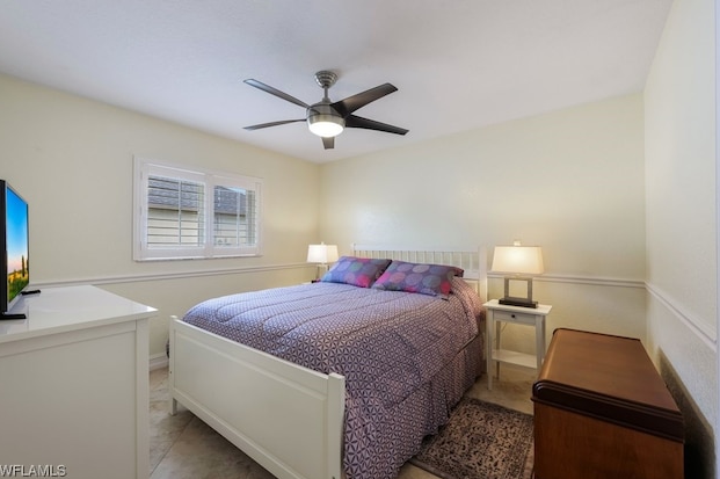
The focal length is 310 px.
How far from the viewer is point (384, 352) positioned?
1.68 meters

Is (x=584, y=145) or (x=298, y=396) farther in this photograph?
(x=584, y=145)

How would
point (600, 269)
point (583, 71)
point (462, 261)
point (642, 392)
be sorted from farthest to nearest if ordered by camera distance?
point (462, 261)
point (600, 269)
point (583, 71)
point (642, 392)

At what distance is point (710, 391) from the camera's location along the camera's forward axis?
43.8 inches

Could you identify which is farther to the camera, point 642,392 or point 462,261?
point 462,261

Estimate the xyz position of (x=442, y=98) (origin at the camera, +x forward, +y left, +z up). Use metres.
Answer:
(2.62, -0.69, 1.18)

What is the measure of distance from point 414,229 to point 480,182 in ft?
2.99

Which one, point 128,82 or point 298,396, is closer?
point 298,396

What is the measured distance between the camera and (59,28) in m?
1.74

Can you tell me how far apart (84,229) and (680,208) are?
401cm

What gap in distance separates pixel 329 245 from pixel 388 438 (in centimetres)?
312

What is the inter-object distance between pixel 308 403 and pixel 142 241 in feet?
8.15

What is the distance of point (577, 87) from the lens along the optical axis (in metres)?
2.44

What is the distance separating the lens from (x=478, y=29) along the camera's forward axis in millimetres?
1756

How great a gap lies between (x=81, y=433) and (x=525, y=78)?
10.2 ft

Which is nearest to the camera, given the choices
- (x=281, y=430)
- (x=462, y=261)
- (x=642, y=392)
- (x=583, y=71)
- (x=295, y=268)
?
(x=642, y=392)

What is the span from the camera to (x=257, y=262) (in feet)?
12.9

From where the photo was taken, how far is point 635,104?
2.53 m

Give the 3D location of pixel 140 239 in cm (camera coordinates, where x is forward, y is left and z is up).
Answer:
(292, 206, 0)

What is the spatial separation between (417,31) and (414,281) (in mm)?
1920

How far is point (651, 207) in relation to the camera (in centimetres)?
229

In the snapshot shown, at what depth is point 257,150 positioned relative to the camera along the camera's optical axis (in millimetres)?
3933

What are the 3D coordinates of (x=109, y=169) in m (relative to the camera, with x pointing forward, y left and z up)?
(2.74, 2.21, 0.61)
